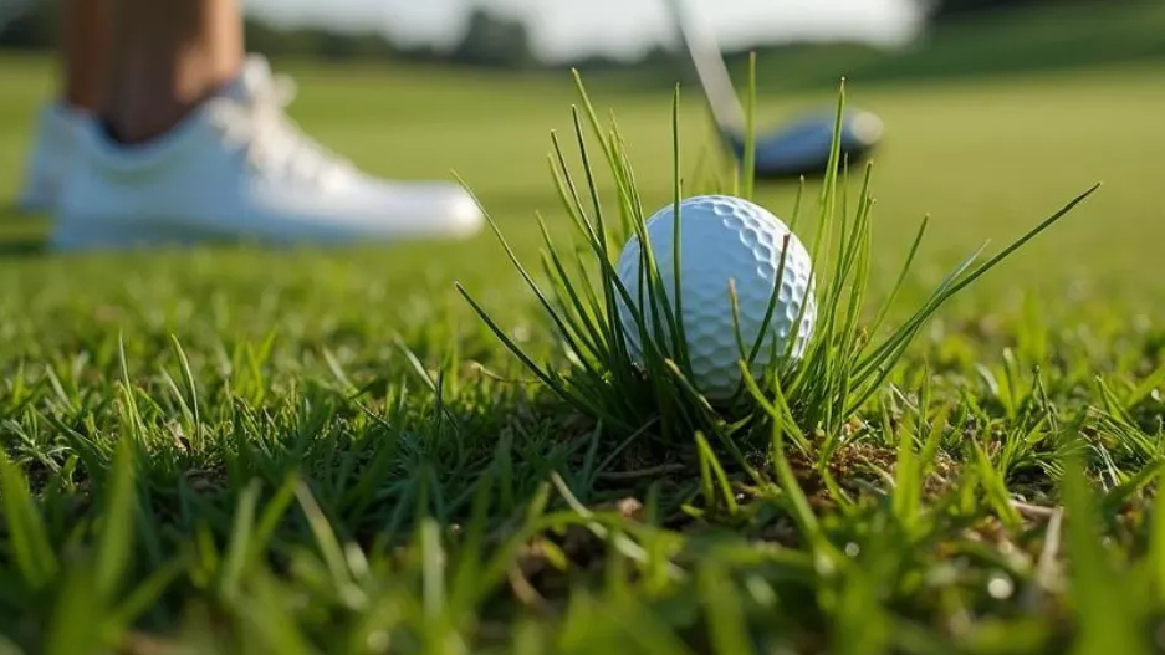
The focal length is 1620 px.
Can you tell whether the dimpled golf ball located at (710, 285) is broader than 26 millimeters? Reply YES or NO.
YES

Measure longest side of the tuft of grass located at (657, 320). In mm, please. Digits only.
126

